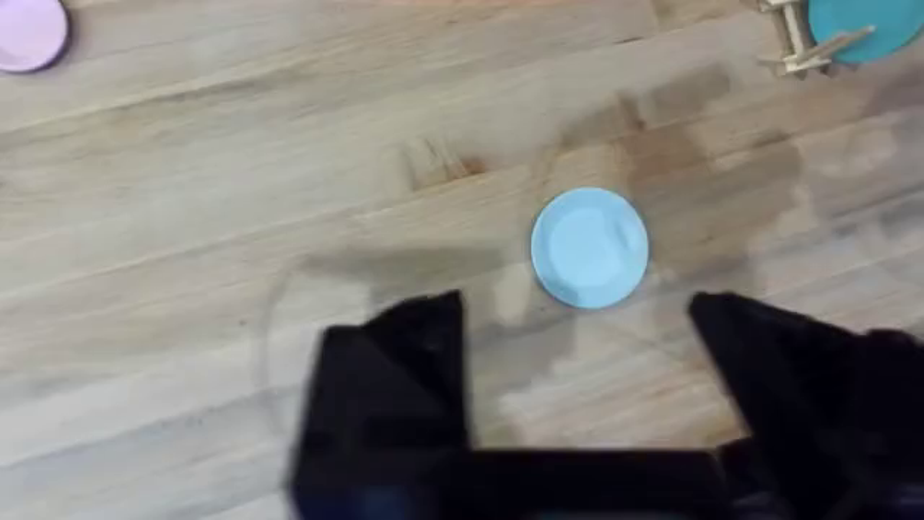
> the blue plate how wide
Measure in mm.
115 mm
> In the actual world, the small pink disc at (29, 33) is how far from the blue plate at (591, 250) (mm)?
531 mm
